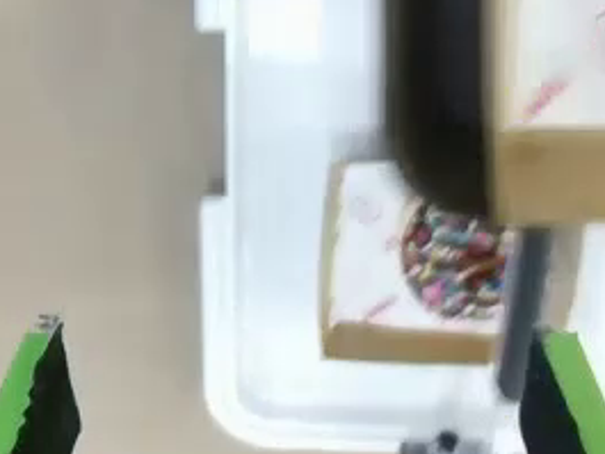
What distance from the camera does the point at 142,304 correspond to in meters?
0.528

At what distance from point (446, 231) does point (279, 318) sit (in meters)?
0.133

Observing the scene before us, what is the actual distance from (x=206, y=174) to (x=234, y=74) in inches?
2.81

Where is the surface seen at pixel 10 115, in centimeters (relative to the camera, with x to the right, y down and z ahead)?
(-17.5, -6.5, 47.2)

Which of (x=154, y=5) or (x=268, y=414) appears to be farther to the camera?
(x=268, y=414)

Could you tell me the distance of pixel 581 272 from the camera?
1.564ft

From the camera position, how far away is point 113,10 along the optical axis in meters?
0.442

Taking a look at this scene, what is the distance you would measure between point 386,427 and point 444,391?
0.045m

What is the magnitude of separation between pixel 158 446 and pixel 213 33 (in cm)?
30.4

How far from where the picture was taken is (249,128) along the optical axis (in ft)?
1.527

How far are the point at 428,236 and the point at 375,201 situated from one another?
4.6cm

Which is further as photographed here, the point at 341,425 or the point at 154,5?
the point at 341,425

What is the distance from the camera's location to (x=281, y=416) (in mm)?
546

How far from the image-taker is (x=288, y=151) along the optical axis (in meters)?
0.473

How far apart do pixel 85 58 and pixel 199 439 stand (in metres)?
0.281

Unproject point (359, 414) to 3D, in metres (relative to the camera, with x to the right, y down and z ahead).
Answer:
(0.039, 0.127, 0.551)

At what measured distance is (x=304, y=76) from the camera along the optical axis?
45.2cm

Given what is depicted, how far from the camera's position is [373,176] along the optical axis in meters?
0.474

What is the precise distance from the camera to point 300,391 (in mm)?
550

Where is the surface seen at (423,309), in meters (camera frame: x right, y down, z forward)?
(0.075, 0.052, 0.513)
